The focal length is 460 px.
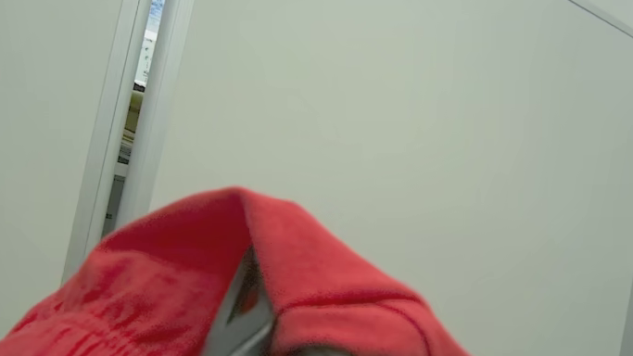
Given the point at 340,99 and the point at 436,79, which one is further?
the point at 436,79

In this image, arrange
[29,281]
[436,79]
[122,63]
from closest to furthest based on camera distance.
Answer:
[29,281], [122,63], [436,79]

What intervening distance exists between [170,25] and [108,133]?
0.154 meters

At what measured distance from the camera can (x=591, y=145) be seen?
3.083ft

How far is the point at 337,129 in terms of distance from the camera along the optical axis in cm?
67.2

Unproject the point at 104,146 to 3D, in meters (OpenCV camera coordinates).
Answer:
(-0.251, -0.037, 0.524)

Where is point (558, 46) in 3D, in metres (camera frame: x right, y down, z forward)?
(0.443, -0.239, 0.896)

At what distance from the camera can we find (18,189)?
475 mm

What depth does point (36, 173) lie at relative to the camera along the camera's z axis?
1.595 feet

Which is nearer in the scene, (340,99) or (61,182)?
(61,182)

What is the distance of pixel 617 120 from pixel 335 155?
0.671m

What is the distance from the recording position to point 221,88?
594 mm

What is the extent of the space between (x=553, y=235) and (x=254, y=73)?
0.648 m

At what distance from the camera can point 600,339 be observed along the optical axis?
95.3 cm

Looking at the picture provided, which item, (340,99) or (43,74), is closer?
(43,74)

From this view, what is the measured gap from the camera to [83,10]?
1.715 feet

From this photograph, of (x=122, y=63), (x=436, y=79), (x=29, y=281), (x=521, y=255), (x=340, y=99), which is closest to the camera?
(x=29, y=281)

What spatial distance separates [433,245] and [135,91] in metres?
0.504

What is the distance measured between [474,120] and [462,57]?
0.104m

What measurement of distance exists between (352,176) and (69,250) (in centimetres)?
39.4

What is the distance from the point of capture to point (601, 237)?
95.6 centimetres

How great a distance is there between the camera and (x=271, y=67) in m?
0.628

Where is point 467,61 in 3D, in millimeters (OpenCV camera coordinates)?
(245, -188, 788)
